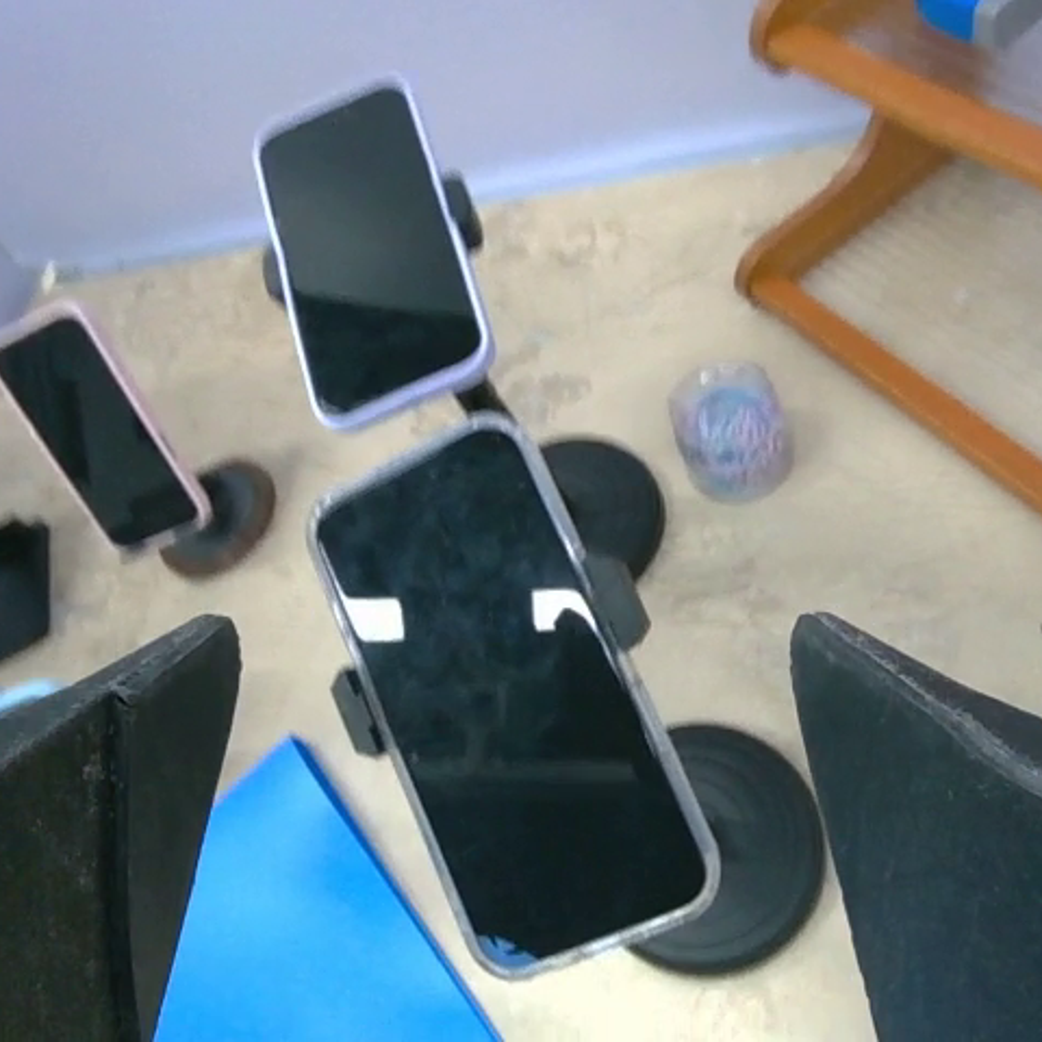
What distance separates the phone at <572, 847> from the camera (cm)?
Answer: Looks like 25.9 centimeters.
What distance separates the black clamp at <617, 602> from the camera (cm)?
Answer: Looks like 26.0 centimeters.
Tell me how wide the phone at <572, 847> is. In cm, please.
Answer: I'd estimate 7.3 centimeters.
